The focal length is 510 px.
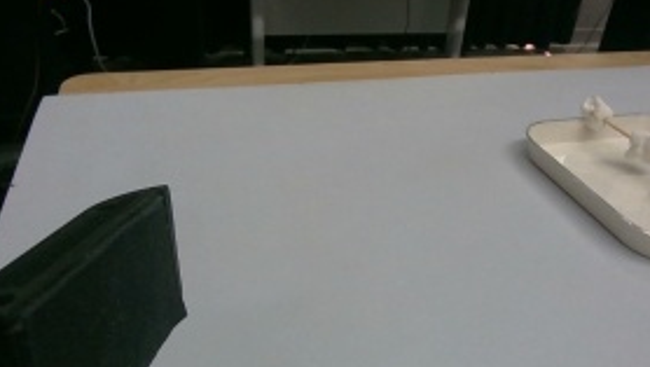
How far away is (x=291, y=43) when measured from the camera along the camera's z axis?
6.674 ft

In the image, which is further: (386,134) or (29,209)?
(386,134)

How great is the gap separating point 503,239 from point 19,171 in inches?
11.34

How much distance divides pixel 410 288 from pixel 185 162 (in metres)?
0.171

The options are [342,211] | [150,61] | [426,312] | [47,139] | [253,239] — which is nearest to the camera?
[426,312]

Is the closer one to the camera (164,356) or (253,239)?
(164,356)

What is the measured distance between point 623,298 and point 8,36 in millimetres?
1520

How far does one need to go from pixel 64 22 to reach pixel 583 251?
1797mm

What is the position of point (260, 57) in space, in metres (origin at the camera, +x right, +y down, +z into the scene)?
(-0.215, -0.434, 1.774)

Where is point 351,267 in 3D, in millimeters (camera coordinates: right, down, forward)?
(14, 43, 256)

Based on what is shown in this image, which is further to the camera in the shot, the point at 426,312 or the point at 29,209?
the point at 29,209

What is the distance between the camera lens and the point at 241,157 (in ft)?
1.118

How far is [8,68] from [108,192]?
1313mm

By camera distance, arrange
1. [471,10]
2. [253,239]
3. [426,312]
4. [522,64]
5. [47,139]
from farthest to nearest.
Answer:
[471,10]
[522,64]
[47,139]
[253,239]
[426,312]

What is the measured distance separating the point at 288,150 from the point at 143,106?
0.126m

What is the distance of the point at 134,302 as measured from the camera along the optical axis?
0.077 meters

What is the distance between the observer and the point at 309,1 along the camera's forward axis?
5.878 ft

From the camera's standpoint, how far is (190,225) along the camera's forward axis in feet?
0.918

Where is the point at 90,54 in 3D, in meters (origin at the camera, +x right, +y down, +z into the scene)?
(-0.766, -0.423, 1.747)

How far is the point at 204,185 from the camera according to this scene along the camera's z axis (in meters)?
0.313

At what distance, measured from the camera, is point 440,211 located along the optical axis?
299mm

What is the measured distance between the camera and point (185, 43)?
69.41 inches

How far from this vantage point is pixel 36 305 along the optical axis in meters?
0.059
